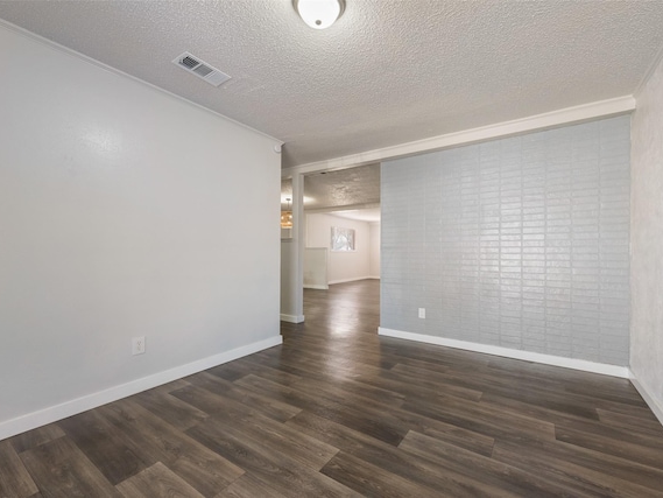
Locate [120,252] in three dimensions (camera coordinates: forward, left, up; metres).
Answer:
(2.31, 1.58, -0.02)

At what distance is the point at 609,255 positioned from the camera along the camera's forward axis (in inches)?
103

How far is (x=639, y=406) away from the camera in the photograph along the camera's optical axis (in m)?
2.05

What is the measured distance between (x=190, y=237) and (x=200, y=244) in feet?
0.39

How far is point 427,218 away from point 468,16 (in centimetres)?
222

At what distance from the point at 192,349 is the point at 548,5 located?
3.46m

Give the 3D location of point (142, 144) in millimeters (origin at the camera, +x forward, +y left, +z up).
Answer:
(2435, 1493, 834)

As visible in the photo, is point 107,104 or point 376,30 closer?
point 376,30

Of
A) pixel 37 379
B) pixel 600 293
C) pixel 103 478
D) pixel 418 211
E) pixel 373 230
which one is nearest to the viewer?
pixel 103 478

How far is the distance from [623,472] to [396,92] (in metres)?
2.74

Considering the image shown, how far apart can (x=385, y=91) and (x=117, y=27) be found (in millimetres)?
1805

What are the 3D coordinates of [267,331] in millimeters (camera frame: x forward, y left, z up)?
(3468, 728, -945)

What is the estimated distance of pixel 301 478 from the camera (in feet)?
4.81

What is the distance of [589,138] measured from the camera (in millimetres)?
2684

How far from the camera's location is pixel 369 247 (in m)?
12.6

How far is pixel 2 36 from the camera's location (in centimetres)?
183

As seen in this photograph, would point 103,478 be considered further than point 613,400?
No

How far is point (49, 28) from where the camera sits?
6.07 feet

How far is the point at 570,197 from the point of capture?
2770mm

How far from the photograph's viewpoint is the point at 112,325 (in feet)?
7.41

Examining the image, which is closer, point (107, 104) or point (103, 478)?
point (103, 478)

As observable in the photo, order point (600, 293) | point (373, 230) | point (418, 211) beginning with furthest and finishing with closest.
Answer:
point (373, 230) > point (418, 211) > point (600, 293)

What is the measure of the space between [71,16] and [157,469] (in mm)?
2504
